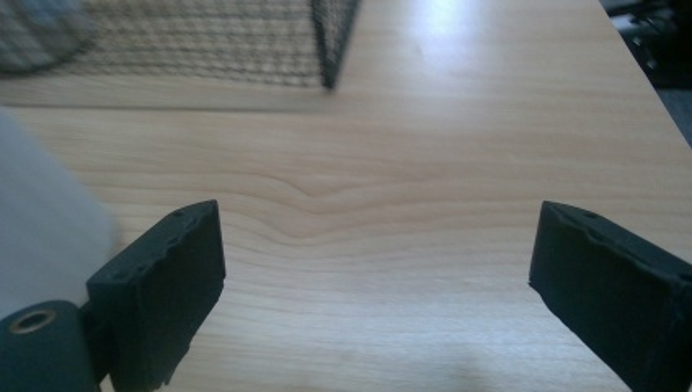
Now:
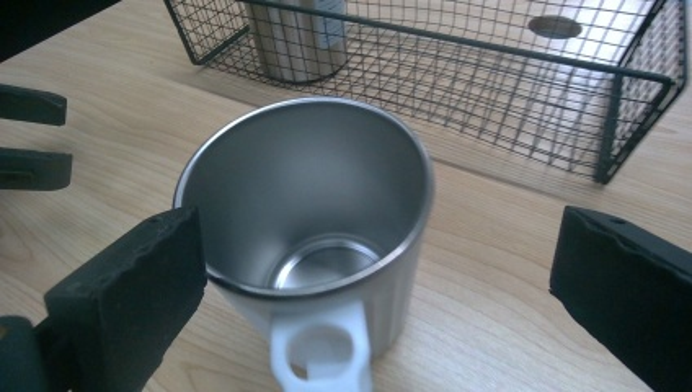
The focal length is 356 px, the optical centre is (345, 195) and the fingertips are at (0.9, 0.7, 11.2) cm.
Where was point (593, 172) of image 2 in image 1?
[321, 80]
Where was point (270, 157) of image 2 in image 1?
out of view
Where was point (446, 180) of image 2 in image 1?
[191, 125]
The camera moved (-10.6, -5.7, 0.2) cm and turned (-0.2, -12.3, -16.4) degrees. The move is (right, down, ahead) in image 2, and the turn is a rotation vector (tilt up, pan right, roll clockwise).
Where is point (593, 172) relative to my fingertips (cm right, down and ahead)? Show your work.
Match in image 1: (321, 80)
Lens distortion: small
Without the rotation = (321, 80) rotated by (0.2, 12.3, 16.4) degrees = (431, 85)
Shift in x = 431 - 593 = -162 px
Pixels from centre = 431 - 345 = 86 px
Depth = (focal length · move right - pixels from centre · move ahead) / shift = (356 · (-10.6) - 86 · 0.2) / (-162) = (-3773.6 - 17.2) / (-162) = -3790.8 / (-162) = 23.4 cm
Right of the camera ≈ 16.5 cm
Down from the camera ≈ -1.5 cm
Offset = (right, down, depth) - fingertips = (16.5, -1.5, 23.4) - (0.9, 0.7, 11.2) = (15.6, -2.2, 12.2) cm
Would closing now pinch that exact spot? no
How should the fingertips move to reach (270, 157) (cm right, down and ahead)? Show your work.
Match in image 1: out of view, so can't triangulate
Estimated depth ≈ 15.5 cm
Right of the camera = (x - centre x) · depth / focal length = (270 - 345) · 15.5 / 356 = -3.3 cm
Down from the camera = (y - centre y) · depth / focal length = (157 - 195) · 15.5 / 356 = -1.7 cm
Offset = (right, down, depth) - fingertips = (-3.3, -1.7, 15.5) - (0.9, 0.7, 11.2) = (-4.2, -2.4, 4.3) cm
Would closing now pinch that exact spot? no
